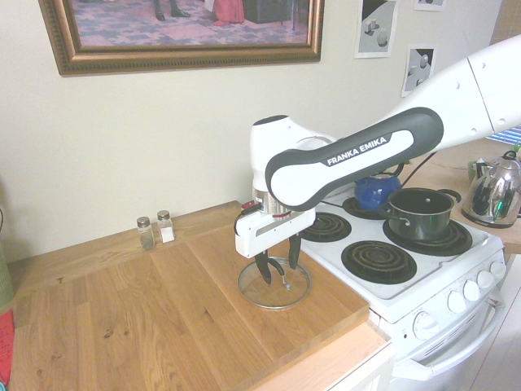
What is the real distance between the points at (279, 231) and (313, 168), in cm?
23.3
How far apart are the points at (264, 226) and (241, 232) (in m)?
0.05
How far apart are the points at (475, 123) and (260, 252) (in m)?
0.42
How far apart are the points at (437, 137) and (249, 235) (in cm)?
35.1
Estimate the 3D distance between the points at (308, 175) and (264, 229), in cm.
20.5
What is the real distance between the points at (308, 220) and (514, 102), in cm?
41.9
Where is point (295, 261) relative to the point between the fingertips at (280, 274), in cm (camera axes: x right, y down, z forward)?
3.4, -2.6, 0.9
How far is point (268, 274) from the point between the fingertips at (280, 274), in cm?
5.3
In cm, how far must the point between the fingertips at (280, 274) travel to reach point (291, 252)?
5.5
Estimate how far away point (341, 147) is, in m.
0.45
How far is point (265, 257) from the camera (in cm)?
67.1
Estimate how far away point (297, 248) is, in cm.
72.9
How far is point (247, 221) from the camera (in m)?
0.62
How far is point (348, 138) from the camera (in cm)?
44.6
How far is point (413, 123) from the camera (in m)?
0.41
